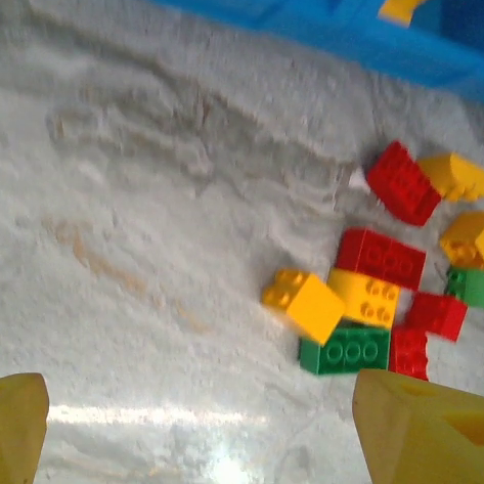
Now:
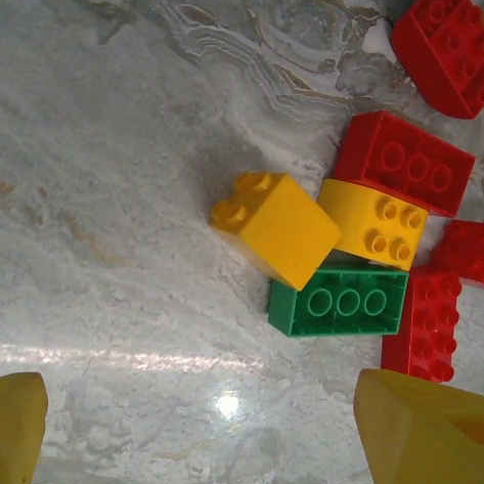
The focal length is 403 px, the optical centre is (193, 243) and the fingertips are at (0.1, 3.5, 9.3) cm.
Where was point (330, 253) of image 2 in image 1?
[339, 319]
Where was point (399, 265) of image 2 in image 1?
[384, 325]
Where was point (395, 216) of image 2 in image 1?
[379, 292]
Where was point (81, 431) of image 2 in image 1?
[180, 448]
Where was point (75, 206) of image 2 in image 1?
[180, 294]
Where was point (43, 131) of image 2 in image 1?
[163, 249]
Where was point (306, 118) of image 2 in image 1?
[317, 230]
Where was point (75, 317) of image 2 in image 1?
[178, 367]
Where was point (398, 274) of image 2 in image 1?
[384, 331]
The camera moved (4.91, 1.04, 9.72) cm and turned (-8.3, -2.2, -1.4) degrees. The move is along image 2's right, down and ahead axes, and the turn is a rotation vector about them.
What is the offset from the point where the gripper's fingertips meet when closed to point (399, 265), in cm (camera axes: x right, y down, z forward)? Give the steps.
Match in image 1: (384, 325)
Lens distortion: small
With the camera's turn undone = (384, 325) rotated by (8.3, 2.2, 1.4) degrees = (398, 271)
Disparity in y = 271 - 265 = 6 px, too small to triangulate
Estimated depth ≈ 19.7 cm
Right of the camera = (x - centre x) × depth / focal length = (399 - 193) × 19.7 / 403 = 10.1 cm
Down from the camera = (y - centre y) × depth / focal length = (265 - 243) × 19.7 / 403 = 1.1 cm
From the fingertips = (right, down, depth) - fingertips = (10.1, 1.1, 19.7) - (0.1, 3.5, 9.3) = (10.0, -2.4, 10.4) cm
Between the fingers? no
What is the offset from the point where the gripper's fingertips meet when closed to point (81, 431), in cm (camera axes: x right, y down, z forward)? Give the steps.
Match in image 1: (180, 448)
Lens distortion: small
With the camera's turn undone = (180, 448) rotated by (8.3, 2.2, 1.4) degrees = (192, 379)
Disparity in x = 192 - 81 = 111 px
Pixels from centre = 192 - 193 = -1 px
Depth = (focal length × move right - pixels from centre × move ahead) / disparity = (403 × 4.91 - (-1) × 9.72) / 111 = (1978.73 - (-9.72)) / 111 = 1988.45 / 111 = 17.9 cm
Right of the camera = (x - centre x) × depth / focal length = (81 - 193) × 17.9 / 403 = -5.0 cm
Down from the camera = (y - centre y) × depth / focal length = (431 - 243) × 17.9 / 403 = 8.4 cm
From the fingertips = (right, down, depth) - fingertips = (-5.0, 8.4, 17.9) - (0.1, 3.5, 9.3) = (-5.1, 4.9, 8.6) cm
Between the fingers? no
